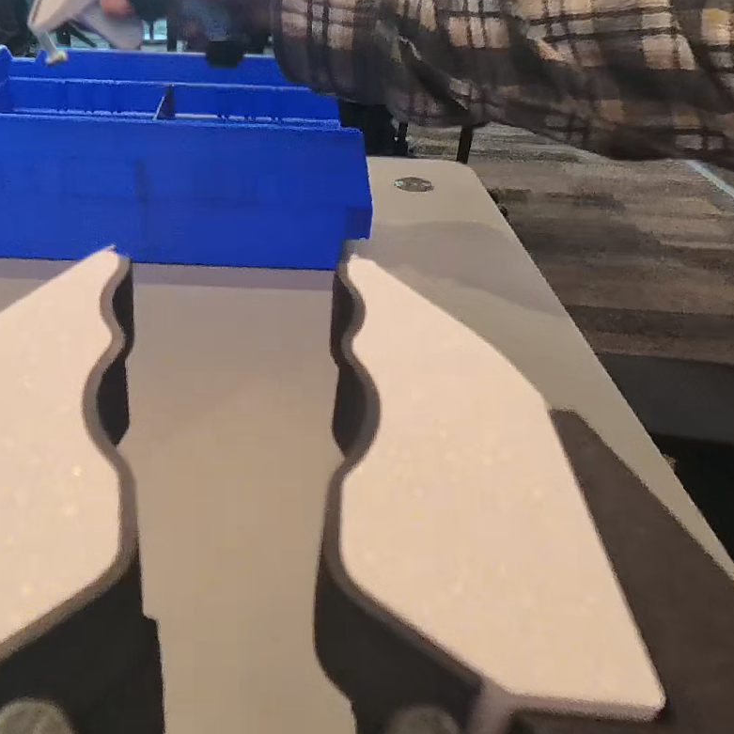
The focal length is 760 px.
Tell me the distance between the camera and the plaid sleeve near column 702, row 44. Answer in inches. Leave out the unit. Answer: 17.2
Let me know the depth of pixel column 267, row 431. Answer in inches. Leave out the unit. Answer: 14.3
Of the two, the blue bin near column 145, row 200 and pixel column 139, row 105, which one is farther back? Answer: pixel column 139, row 105
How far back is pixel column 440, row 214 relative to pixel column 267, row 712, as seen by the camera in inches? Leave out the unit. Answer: 15.2
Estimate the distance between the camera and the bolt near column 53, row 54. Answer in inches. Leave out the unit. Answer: 19.8
